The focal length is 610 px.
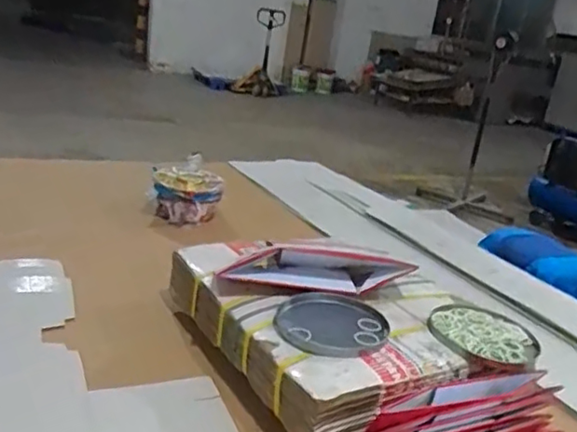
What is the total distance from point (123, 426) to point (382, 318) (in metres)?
0.409

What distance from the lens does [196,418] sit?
86.6 centimetres

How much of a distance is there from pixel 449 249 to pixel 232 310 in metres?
0.921

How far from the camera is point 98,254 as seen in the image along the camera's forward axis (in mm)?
1762

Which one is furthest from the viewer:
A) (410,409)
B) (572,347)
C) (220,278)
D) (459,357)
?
(572,347)

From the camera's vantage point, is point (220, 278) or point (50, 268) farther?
point (50, 268)

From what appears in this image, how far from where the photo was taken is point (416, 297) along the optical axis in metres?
1.076

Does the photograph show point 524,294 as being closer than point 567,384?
No

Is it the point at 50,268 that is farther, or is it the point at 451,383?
the point at 50,268

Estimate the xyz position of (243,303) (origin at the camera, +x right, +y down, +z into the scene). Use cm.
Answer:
(-7.2, 14.3, 98.8)

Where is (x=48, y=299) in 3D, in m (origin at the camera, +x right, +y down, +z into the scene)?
(-0.450, 0.157, 1.149)

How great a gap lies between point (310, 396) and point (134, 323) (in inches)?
17.20

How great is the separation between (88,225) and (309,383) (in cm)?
116.9

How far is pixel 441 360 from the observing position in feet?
2.856

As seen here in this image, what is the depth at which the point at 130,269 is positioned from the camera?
1759 millimetres

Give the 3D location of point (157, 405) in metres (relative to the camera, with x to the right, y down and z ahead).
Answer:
(-0.191, 0.276, 0.886)

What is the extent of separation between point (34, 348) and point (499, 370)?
2.391 feet

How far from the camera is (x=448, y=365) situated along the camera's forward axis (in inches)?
34.45

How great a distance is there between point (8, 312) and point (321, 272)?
1.829 ft

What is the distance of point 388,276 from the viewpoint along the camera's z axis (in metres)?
1.017

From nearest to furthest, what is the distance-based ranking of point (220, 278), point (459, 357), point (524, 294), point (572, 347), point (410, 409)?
point (410, 409) → point (459, 357) → point (220, 278) → point (572, 347) → point (524, 294)

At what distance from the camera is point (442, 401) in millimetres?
806

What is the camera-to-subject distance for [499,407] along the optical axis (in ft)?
2.714
